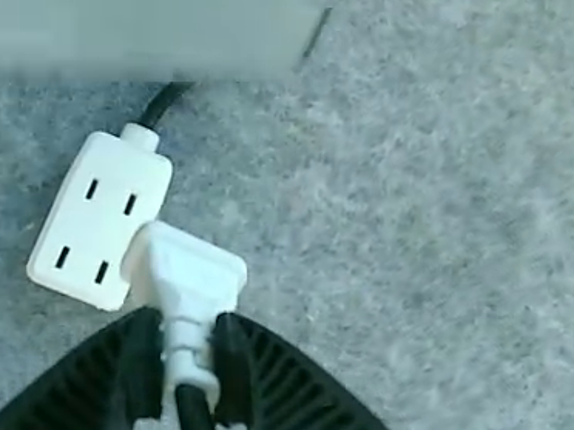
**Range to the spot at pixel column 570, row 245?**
about 262 mm

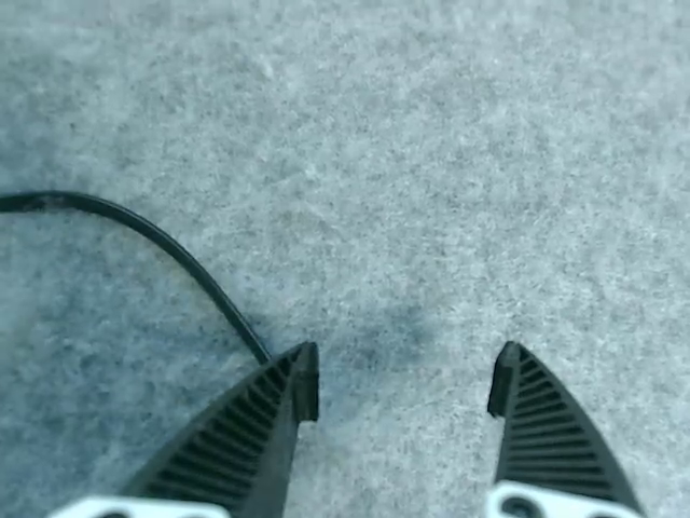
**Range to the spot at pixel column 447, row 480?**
about 136 mm

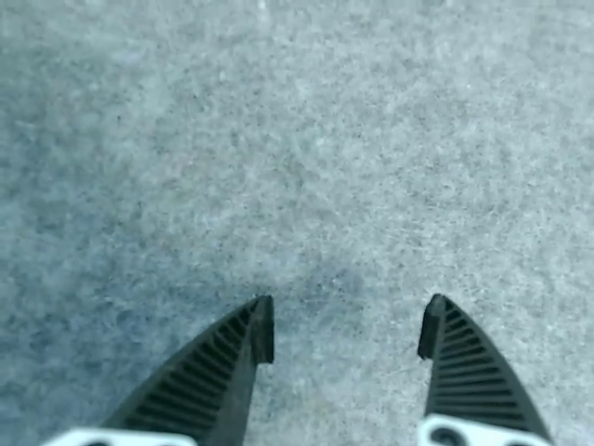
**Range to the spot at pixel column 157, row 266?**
about 141 mm

